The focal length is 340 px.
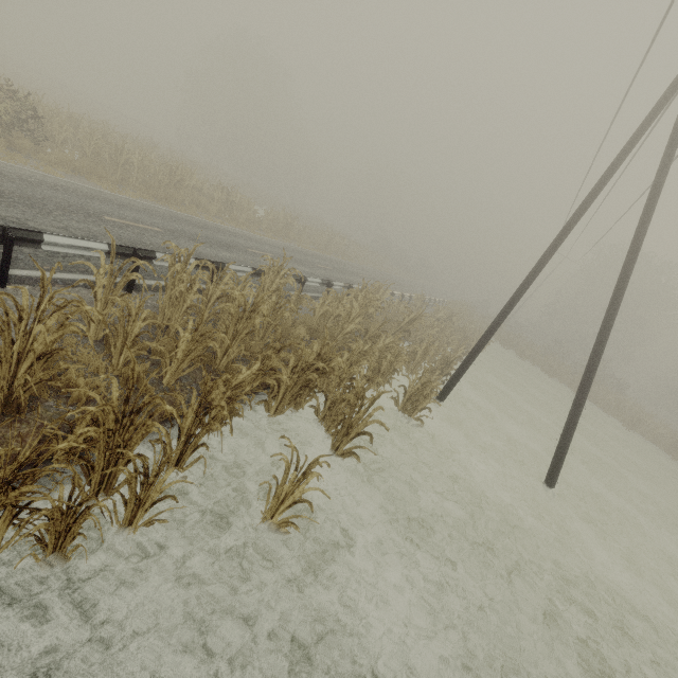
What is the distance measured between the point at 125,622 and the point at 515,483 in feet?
32.1

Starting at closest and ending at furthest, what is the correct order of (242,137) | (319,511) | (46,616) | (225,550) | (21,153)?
(46,616), (225,550), (319,511), (21,153), (242,137)

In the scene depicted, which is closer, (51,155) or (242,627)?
(242,627)

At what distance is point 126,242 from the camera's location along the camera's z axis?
8.95 metres

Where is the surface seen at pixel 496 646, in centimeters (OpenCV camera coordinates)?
(224, 438, 483)

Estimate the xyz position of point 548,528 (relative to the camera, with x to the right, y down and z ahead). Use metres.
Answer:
(5.21, 4.71, 8.45)

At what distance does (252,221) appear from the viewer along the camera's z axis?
75.6 ft

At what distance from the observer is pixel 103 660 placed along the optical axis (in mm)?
2850

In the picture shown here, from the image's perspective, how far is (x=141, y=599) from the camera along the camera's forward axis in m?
3.32

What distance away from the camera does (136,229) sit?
10.1 metres

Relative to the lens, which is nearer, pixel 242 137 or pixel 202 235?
pixel 202 235

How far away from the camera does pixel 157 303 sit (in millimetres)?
7359

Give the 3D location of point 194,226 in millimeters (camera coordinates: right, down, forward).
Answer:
(-5985, -4670, 14031)

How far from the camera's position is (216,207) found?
19.5 metres

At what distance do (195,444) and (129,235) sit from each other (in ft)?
25.7

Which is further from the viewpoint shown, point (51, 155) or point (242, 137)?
point (242, 137)

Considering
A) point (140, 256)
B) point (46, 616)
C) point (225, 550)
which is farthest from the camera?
point (140, 256)

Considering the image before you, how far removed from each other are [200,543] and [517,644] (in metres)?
4.88
